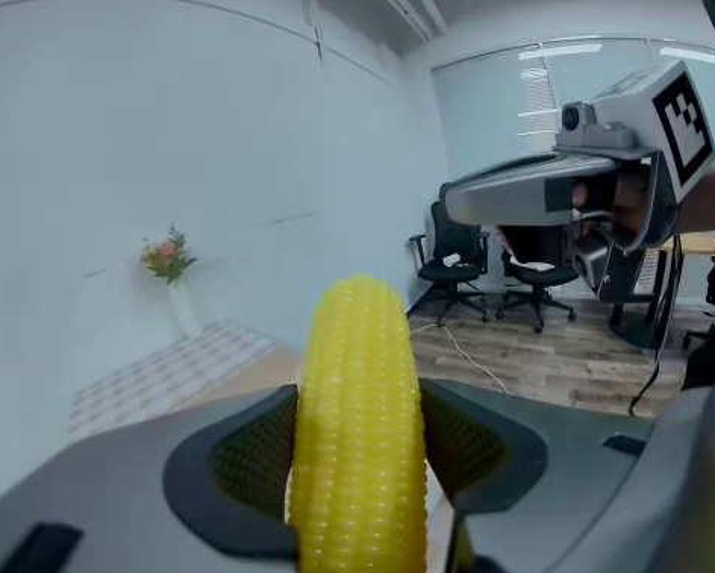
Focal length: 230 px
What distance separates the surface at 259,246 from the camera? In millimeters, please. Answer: ~886 millimeters
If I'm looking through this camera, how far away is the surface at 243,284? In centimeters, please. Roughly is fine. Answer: ~84 centimeters
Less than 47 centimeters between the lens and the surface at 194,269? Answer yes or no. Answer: No
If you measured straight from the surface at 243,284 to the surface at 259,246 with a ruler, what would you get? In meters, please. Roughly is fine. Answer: ~0.17 meters
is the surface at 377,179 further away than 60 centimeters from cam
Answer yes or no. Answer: Yes
